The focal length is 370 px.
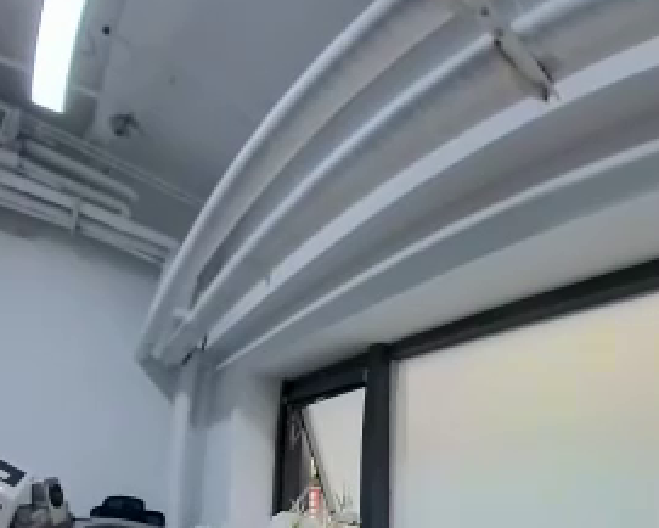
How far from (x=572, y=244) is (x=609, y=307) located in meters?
0.262

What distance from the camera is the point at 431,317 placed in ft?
4.015

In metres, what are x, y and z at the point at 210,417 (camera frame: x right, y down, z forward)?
(-0.827, 0.933, 2.422)

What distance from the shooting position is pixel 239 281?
5.402 ft

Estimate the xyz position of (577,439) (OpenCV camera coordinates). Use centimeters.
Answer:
(62.5, 44.8, 73.3)

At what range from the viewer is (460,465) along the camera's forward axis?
103.4 centimetres

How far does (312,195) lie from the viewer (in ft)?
3.734

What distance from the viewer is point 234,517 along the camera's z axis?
179.6 centimetres

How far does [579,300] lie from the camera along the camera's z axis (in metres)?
0.849

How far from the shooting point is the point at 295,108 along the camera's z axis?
90.0cm

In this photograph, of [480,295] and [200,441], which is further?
[200,441]

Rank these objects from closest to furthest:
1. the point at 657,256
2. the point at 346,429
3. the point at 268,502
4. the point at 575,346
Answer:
1. the point at 657,256
2. the point at 575,346
3. the point at 346,429
4. the point at 268,502

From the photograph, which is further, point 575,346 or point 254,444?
point 254,444

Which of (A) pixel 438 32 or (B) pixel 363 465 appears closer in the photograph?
(A) pixel 438 32

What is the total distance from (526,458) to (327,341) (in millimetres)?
944

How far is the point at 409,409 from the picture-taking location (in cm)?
133.9

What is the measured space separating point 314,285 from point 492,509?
42.54 inches

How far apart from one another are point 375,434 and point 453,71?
122.5cm

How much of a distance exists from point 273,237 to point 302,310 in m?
0.401

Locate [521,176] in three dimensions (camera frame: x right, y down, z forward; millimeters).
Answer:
(456, -245, 865)

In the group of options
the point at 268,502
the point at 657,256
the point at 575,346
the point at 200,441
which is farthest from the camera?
the point at 200,441

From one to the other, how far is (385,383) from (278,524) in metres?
1.276

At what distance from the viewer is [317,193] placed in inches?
44.42
